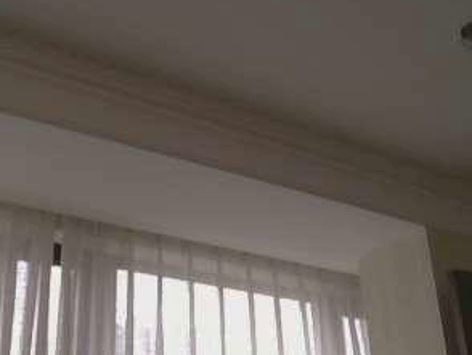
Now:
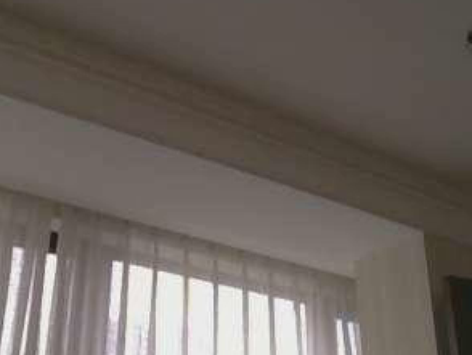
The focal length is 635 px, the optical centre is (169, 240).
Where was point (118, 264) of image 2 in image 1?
[122, 272]
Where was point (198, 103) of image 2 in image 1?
[195, 109]
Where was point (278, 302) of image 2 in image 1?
[283, 303]
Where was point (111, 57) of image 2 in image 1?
[107, 67]
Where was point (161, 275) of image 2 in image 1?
[166, 281]
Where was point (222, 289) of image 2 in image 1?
[227, 293]
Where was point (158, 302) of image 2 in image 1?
[163, 308]
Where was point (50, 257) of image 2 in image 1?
[55, 269]
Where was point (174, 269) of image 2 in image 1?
[178, 274]
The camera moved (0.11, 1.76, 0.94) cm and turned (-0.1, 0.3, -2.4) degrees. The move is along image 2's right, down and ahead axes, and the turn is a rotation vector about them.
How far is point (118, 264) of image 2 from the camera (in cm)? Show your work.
Match in image 1: (122, 272)
Lens distortion: small
Without the rotation = (122, 272) rotated by (0.1, -0.3, 2.4) degrees = (117, 269)
Disparity in y = 269 - 264 = 5 px, too small to triangulate
Depth by eye: about 292.0 cm
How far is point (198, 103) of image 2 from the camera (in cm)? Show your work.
Match in image 1: (195, 109)
Lens distortion: small
Without the rotation = (195, 109) rotated by (0.1, -0.3, 2.4) degrees = (197, 109)
Disparity in y = 109 - 103 = 6 px, too small to triangulate
Depth by eye: about 220.5 cm
